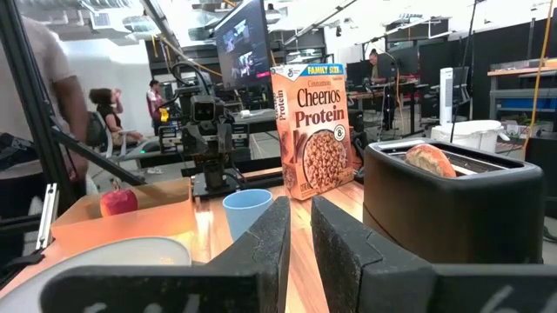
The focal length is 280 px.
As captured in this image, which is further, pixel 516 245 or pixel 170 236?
pixel 170 236

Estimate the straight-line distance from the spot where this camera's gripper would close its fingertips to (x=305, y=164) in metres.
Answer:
0.553

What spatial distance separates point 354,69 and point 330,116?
501.6 cm

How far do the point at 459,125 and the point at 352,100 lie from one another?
2571mm

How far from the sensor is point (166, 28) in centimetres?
446.7

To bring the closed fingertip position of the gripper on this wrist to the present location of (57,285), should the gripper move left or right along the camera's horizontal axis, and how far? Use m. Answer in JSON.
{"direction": "left", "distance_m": 0.036}

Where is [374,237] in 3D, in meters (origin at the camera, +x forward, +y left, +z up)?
(0.071, -0.025, -0.020)

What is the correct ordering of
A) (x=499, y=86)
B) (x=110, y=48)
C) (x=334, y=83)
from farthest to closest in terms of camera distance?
(x=110, y=48) > (x=499, y=86) > (x=334, y=83)

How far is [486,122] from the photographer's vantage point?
254.7cm

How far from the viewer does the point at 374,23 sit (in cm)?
521.8

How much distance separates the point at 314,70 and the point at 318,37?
17.672 ft

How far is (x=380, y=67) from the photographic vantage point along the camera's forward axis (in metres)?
4.634

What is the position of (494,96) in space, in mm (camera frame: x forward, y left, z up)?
(4157, -3278, 932)

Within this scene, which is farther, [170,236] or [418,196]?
[170,236]

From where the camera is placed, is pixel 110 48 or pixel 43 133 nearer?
pixel 43 133

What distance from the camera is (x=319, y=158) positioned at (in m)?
0.684

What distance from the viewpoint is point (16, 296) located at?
1.355ft

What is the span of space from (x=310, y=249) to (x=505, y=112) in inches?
200.33

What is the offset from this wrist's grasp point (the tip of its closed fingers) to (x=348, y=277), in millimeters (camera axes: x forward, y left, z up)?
(-43, -7, -10)

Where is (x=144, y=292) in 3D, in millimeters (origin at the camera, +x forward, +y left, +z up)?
(34, 16, -16)

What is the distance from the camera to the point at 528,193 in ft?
0.903

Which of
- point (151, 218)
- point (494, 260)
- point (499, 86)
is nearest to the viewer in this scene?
point (494, 260)

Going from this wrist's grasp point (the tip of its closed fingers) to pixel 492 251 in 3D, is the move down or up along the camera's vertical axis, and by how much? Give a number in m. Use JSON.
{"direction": "down", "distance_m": 0.075}

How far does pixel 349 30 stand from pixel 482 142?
3.761 meters

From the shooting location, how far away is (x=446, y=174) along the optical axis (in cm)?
30.0

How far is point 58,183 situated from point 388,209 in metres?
0.724

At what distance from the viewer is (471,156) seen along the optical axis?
0.361m
